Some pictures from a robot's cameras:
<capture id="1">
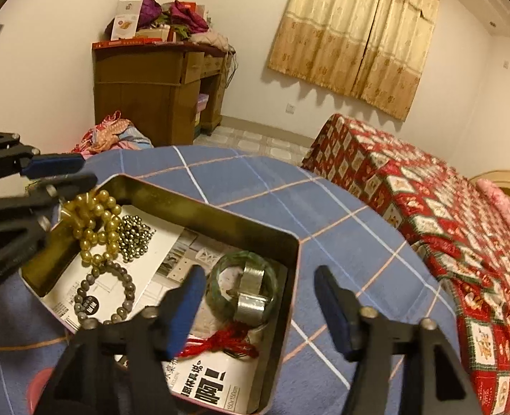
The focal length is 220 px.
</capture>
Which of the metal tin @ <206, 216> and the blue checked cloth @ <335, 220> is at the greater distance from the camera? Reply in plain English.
The blue checked cloth, I'd say.
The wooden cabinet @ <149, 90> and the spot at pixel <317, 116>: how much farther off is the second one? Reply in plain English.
Depth difference is 113.3 cm.
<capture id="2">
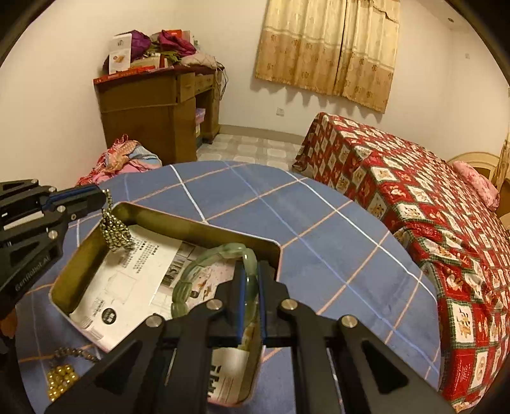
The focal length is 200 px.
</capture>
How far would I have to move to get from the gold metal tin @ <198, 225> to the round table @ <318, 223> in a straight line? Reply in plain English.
Roughly 17.5 cm.
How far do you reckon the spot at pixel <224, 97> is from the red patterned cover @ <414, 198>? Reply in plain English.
Approximately 208.3 cm.
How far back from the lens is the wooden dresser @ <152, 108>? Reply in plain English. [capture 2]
Its depth is about 89.1 cm.
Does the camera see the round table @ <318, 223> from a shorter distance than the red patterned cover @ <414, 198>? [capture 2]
yes
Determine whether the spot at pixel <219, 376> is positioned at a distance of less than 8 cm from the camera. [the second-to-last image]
no
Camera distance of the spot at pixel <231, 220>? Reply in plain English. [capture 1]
19.9 cm.
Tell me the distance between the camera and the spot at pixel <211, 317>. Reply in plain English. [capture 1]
The depth is 16.0 cm.
